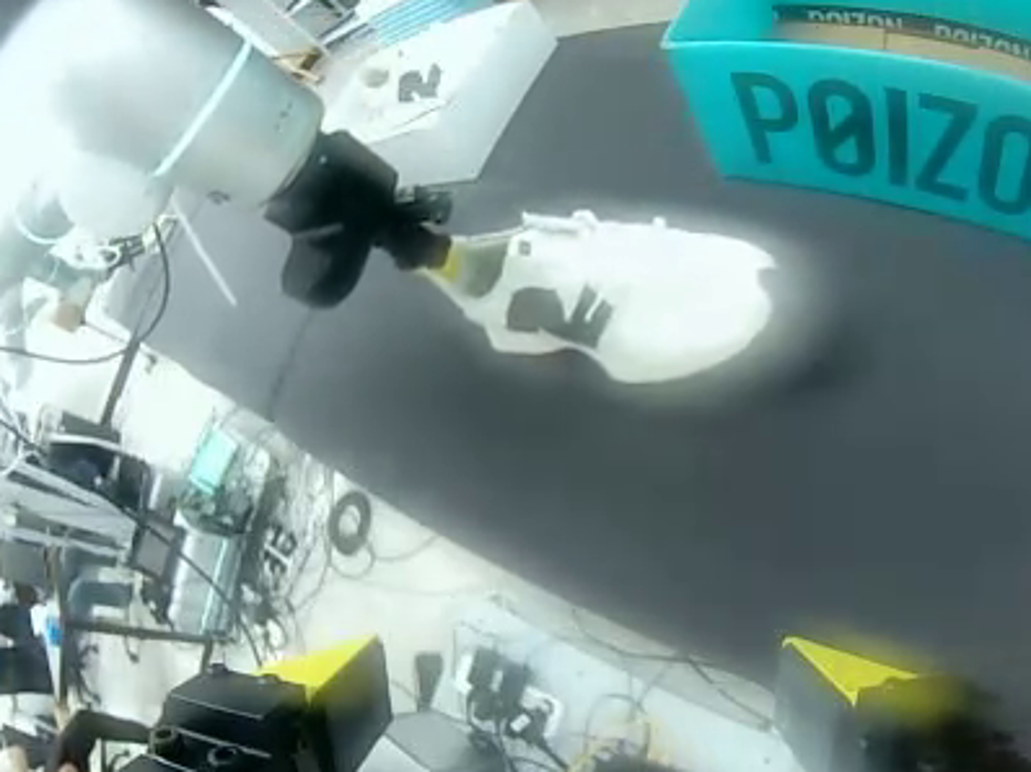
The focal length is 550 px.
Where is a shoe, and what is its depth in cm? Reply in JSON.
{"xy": [661, 301], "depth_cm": 36.2}
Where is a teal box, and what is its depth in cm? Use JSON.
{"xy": [879, 104], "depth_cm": 28.9}
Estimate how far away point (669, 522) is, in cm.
39.9
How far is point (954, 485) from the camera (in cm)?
31.3
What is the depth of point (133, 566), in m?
1.495
